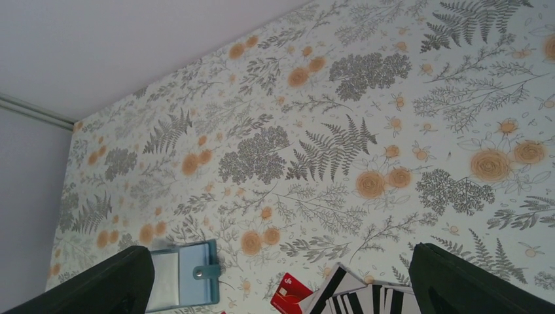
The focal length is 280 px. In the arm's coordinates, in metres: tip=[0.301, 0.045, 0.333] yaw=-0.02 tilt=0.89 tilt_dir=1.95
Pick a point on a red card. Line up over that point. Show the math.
Red card: at (294, 291)
Spot straight below the gripper: (393, 262)
Gap right in the picture ≈ -0.143 m
Gap up in the picture ≈ -0.041 m
Picture right, in the arm's axes = (cos(yaw), sin(yaw)) = (cos(-0.02), sin(-0.02)) = (1.000, -0.020)
Picture up, in the arm's axes = (-sin(yaw), cos(yaw)) = (0.020, 1.000)
Move = gap right * picture right + gap up * picture up = -0.143 * (1.000, -0.020) + (-0.041) * (0.020, 1.000) = (-0.144, -0.038) m
Target = tip + move = (0.301, 0.045) + (-0.144, -0.038) = (0.157, 0.007) m
Distance to move = sqrt((-0.144)^2 + (-0.038)^2) = 0.149 m
Already lined up (within 0.02 m)? 0.149 >= 0.02, so no
